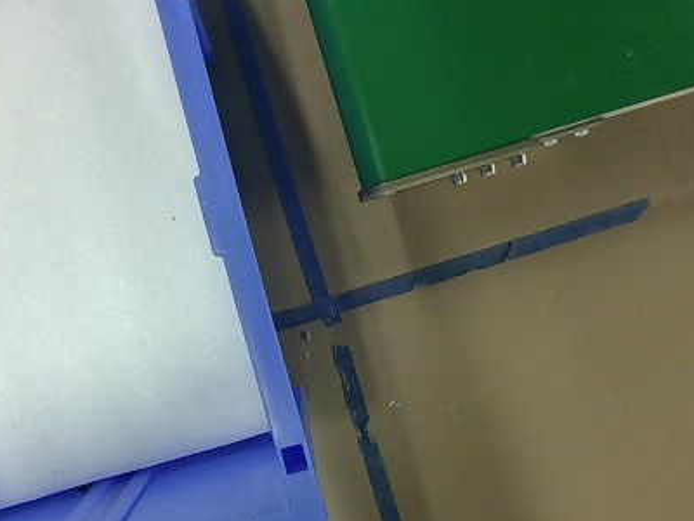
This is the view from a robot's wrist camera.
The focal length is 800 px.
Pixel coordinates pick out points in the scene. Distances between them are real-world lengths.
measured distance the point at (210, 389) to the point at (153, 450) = 41 millimetres
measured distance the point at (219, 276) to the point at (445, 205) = 127 millimetres
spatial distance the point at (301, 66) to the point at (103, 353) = 179 millimetres
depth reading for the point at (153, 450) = 389 millimetres
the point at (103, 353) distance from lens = 389 millimetres
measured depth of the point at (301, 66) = 427 millimetres
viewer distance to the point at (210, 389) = 392 millimetres
